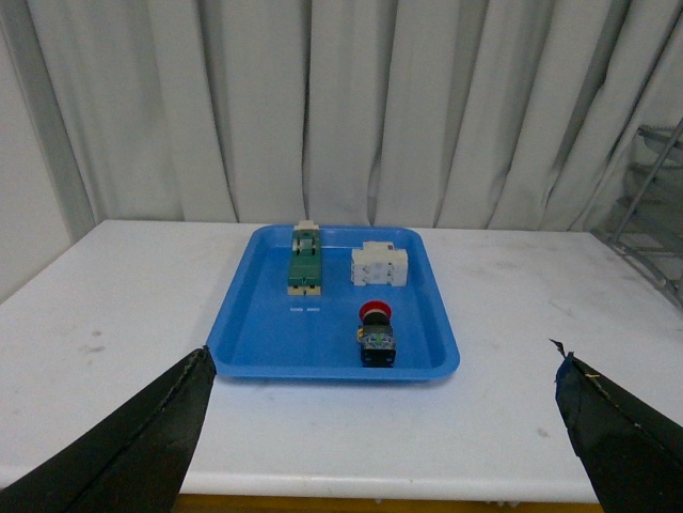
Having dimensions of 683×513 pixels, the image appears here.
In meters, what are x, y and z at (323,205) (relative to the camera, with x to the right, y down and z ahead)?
(-0.029, -0.097, 0.732)

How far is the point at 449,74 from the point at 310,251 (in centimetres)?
32.3

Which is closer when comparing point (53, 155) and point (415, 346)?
point (415, 346)

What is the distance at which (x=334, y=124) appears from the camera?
64.9cm

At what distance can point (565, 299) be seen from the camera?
590mm

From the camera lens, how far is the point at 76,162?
0.699 metres

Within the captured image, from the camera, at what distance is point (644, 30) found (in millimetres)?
568

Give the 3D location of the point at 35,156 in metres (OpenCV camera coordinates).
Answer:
(-0.444, -0.154, 0.613)

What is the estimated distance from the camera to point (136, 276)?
0.613m

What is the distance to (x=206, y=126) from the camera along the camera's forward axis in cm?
65.6

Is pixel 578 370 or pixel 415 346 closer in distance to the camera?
pixel 578 370

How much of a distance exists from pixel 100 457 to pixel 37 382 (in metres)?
0.476

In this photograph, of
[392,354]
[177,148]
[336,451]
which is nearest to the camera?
[336,451]

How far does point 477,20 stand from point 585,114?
0.739ft

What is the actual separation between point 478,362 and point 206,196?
50.9 centimetres

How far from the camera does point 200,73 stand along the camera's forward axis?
61.2 centimetres

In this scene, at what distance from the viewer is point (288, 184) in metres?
0.710
